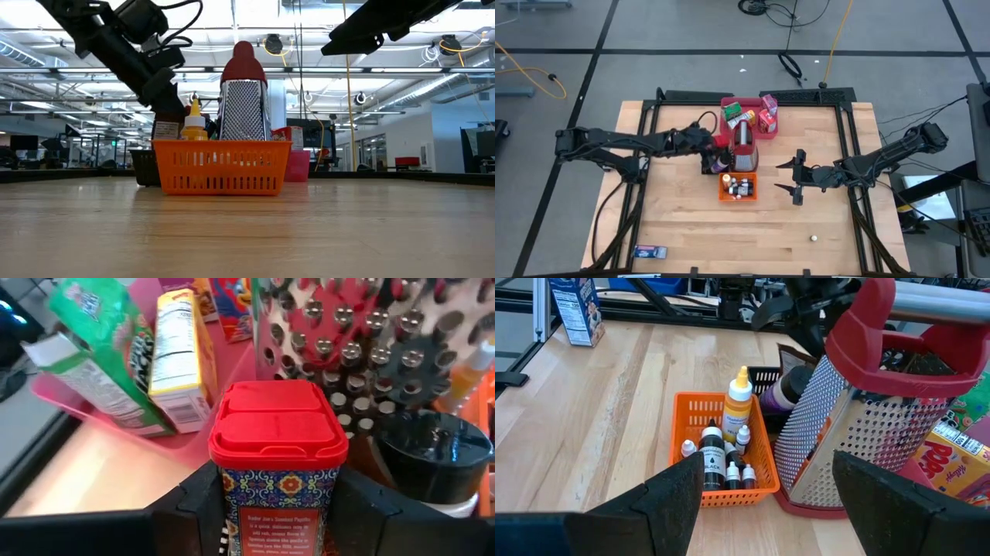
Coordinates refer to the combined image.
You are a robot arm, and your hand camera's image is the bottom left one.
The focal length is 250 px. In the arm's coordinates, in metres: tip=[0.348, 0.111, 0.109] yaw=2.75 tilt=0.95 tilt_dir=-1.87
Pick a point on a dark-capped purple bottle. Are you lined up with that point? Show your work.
Dark-capped purple bottle: at (441, 452)
Going straight down, the gripper lands at: (272, 463)
Error right in the image ≈ 0.068 m
Error up in the image ≈ -0.001 m
Image right, in the arm's axes = (cos(yaw), sin(yaw)) = (cos(2.75), sin(2.75)) = (-0.924, 0.382)
Image up, in the arm's axes = (-sin(yaw), cos(yaw)) = (-0.382, -0.924)
Move = error right × image right + error up × image up = 0.068 × (-0.924, 0.382) + (-0.001) × (-0.382, -0.924) = (-0.062, 0.027) m
Goal = tip + move = (0.348, 0.111) + (-0.062, 0.027) = (0.286, 0.138) m
Length of the move = √((-0.062)² + 0.027²) = 0.068 m
Lined up (within 0.02 m)? 0.068 ≥ 0.02, so no
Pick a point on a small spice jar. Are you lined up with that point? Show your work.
Small spice jar: at (276, 445)
Going straight down, the gripper lands at: (272, 463)
Error right in the image ≈ 0.003 m
Error up in the image ≈ -0.010 m (measured parallel to the ground, though from here the point appears above the landing spot)
Image right, in the arm's axes = (cos(yaw), sin(yaw)) = (cos(2.75), sin(2.75)) = (-0.924, 0.382)
Image up, in the arm's axes = (-sin(yaw), cos(yaw)) = (-0.382, -0.924)
Move = error right × image right + error up × image up = 0.003 × (-0.924, 0.382) + (-0.010) × (-0.382, -0.924) = (0.001, 0.010) m
Goal = tip + move = (0.348, 0.111) + (0.001, 0.010) = (0.349, 0.121) m
Length of the move = √(0.001² + 0.010²) = 0.010 m
Lined up (within 0.02 m)? 0.010 < 0.02, so yes
